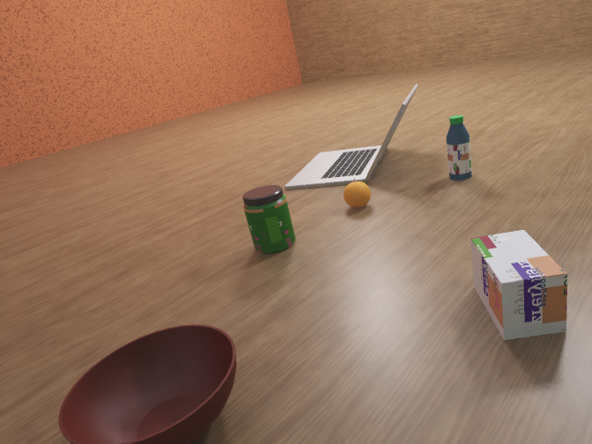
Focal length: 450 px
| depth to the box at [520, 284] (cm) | 46.5 |
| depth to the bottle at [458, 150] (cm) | 98.0 |
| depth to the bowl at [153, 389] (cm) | 54.1 |
